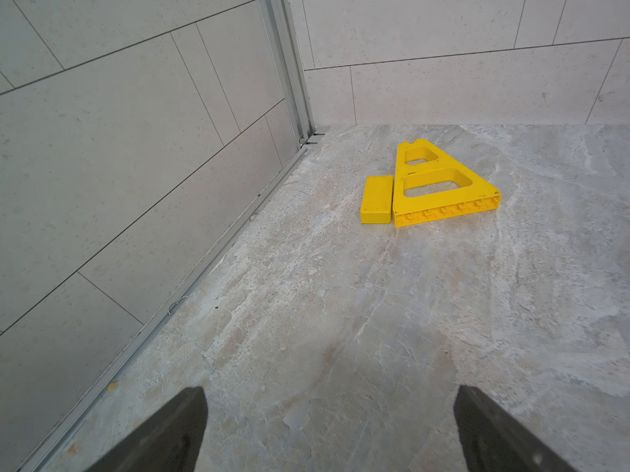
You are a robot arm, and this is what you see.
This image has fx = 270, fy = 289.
In the left-right direction, the yellow triangular bracket is displaced from the claw by 0.130 m right.
The approach depth from the fingertips to the yellow triangular bracket is about 0.172 m.
